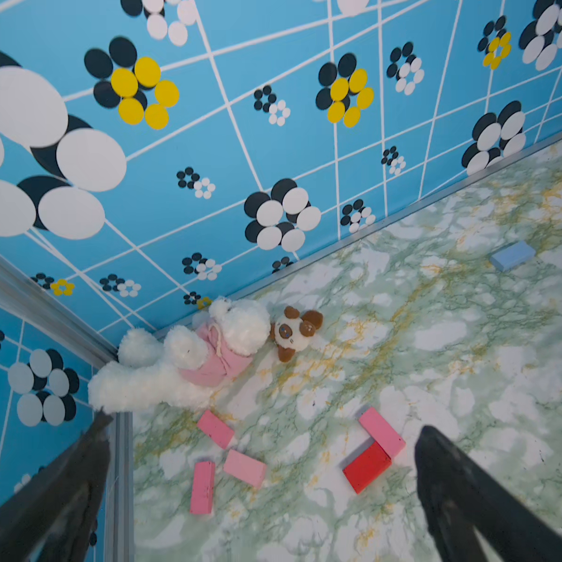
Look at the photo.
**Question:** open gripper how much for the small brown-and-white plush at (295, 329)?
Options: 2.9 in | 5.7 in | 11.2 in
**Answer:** 2.9 in

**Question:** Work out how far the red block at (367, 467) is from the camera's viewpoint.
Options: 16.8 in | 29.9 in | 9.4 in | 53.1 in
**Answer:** 16.8 in

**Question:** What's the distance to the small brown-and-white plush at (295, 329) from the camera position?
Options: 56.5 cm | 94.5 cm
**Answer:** 56.5 cm

